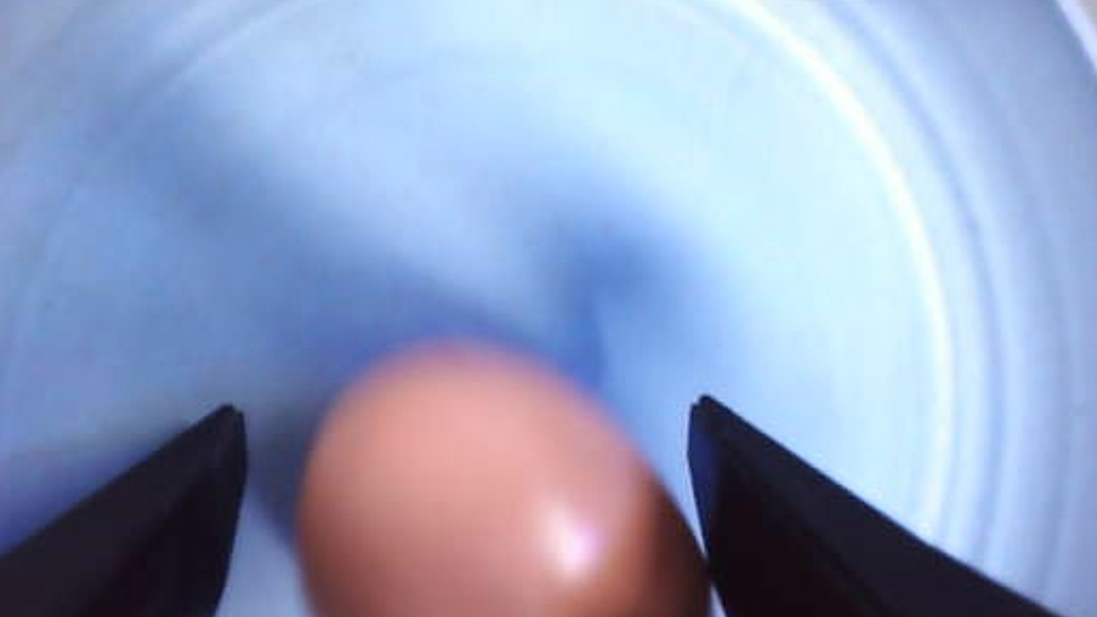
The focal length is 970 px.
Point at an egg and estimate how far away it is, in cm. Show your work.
Location: (500, 556)
Edge pixels: (297, 525), (686, 525)
Apparent span = 686 - 297 = 389 px
Real span ~ 4.5 cm
Distance from the camera = focal length * real span / apparent span = 970 * 4.5 / 389 = 11.2 cm
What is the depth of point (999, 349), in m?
0.154
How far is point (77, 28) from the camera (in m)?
0.130
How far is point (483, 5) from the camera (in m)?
0.148
